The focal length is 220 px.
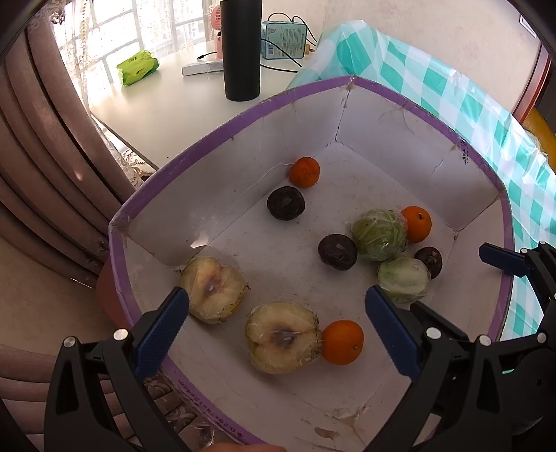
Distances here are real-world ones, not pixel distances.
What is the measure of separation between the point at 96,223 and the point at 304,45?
0.797 m

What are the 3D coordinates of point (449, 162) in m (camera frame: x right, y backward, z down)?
(0.222, -0.204, -0.083)

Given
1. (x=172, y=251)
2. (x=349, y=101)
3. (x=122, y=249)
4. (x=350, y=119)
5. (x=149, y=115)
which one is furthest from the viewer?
(x=149, y=115)

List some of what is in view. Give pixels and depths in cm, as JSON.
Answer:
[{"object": "small orange mandarin", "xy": [342, 342], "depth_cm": 15.6}]

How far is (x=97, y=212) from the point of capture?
0.446m

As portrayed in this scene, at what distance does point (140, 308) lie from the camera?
9.8 cm

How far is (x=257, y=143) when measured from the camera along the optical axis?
0.196 metres

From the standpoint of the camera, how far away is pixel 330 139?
0.301 m

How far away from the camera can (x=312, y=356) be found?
0.504ft

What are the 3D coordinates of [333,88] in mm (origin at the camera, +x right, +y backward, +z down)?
(65, -211, -163)

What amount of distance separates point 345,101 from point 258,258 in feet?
0.757

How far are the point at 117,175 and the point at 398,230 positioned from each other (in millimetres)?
667

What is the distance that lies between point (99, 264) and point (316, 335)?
28.33 inches

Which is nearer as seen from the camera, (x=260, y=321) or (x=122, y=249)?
(x=122, y=249)

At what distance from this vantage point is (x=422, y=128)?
20.8cm

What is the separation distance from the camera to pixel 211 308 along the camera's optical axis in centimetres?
16.5

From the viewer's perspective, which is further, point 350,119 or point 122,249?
point 350,119

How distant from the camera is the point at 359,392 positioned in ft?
0.519
